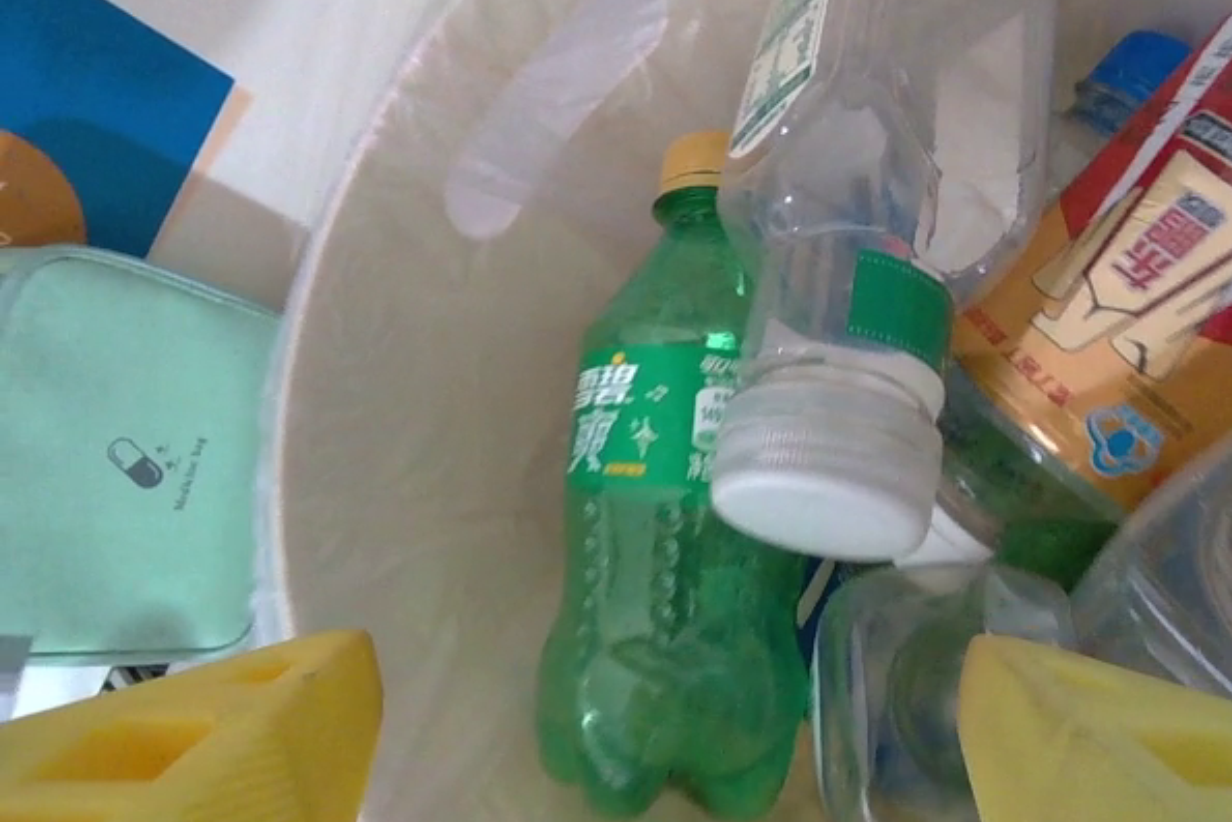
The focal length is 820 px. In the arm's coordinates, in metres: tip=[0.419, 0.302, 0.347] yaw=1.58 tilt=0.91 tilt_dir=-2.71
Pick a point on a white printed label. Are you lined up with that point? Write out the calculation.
White printed label: pixel (783, 65)
Going straight down, the gripper lands at: (847, 669)
Offset right in the picture ≈ 0.001 m
Offset up in the picture ≈ 0.122 m
Picture right, in the arm's axes = (cos(yaw), sin(yaw)) = (cos(1.58), sin(1.58)) = (-0.009, 1.000)
Picture up, in the arm's axes = (-sin(yaw), cos(yaw)) = (-1.000, -0.009)
Move = offset right * picture right + offset up * picture up = 0.001 * (-0.009, 1.000) + 0.122 * (-1.000, -0.009) = (-0.122, 0.000) m
Target = tip + move = (0.419, 0.302) + (-0.122, 0.000) = (0.297, 0.302) m
Distance to move = sqrt((-0.122)^2 + 0.000^2) = 0.122 m
Lined up (within 0.02 m)? 0.122 >= 0.02, so no
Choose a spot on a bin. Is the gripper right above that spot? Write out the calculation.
Bin: pixel (485, 224)
Going straight down, the gripper lands at: (847, 669)
Offset right in the picture ≈ -0.101 m
Offset up in the picture ≈ 0.123 m
Picture right, in the arm's axes = (cos(yaw), sin(yaw)) = (cos(1.58), sin(1.58)) = (-0.009, 1.000)
Picture up, in the arm's axes = (-sin(yaw), cos(yaw)) = (-1.000, -0.009)
Move = offset right * picture right + offset up * picture up = -0.101 * (-0.009, 1.000) + 0.123 * (-1.000, -0.009) = (-0.122, -0.102) m
Target = tip + move = (0.419, 0.302) + (-0.122, -0.102) = (0.297, 0.200) m
Distance to move = sqrt((-0.122)^2 + (-0.102)^2) = 0.159 m
Lined up (within 0.02 m)? 0.159 >= 0.02, so no
